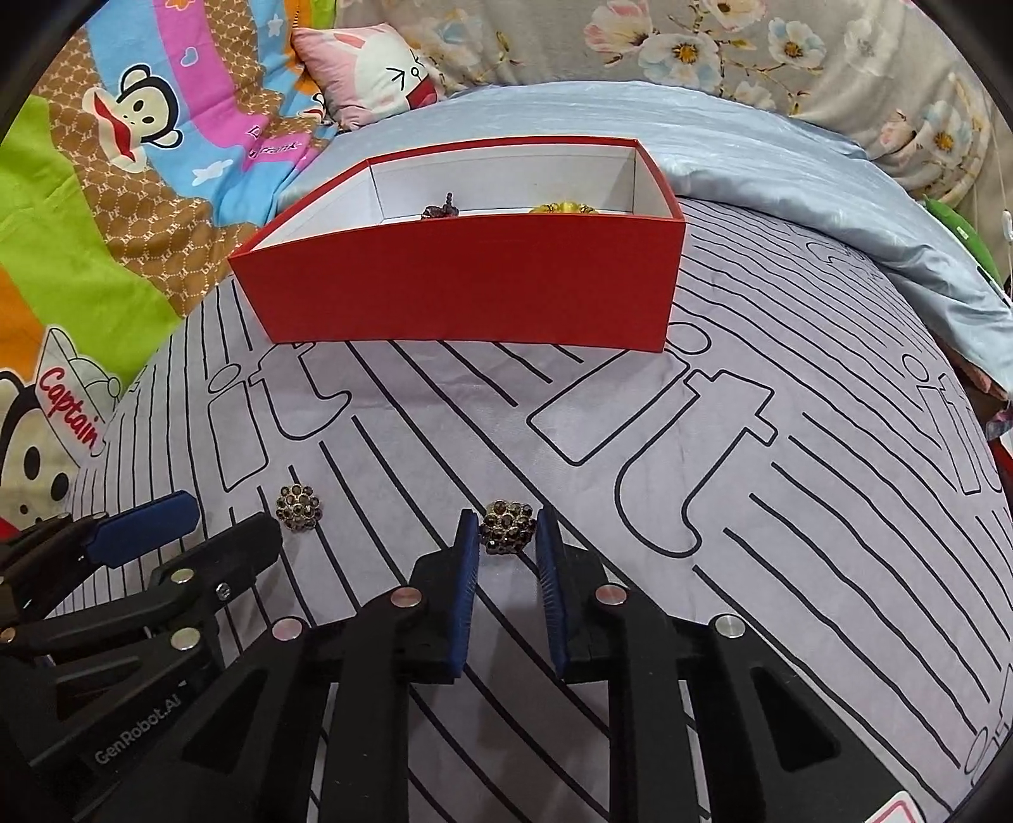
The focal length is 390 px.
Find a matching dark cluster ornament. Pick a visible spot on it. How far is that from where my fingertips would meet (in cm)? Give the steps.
Where the fingertips would meet: at (512, 534), depth ≈ 12.9 cm
Matching dark cluster ornament: at (508, 524), depth ≈ 12.2 cm
Forward = object depth - fingertip depth = 12.2 - 12.9 = -0.7 cm
Right of the fingertips ≈ -0.1 cm
Down from the fingertips ≈ -0.5 cm
Distance = √(forward² + right² + down²) = √((-0.7)² + (-0.1)² + (-0.5)²) = 0.9 cm
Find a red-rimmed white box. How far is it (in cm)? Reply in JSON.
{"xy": [349, 264], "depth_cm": 15.7}
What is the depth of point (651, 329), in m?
0.16
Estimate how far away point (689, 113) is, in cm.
55.2
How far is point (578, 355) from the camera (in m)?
0.17
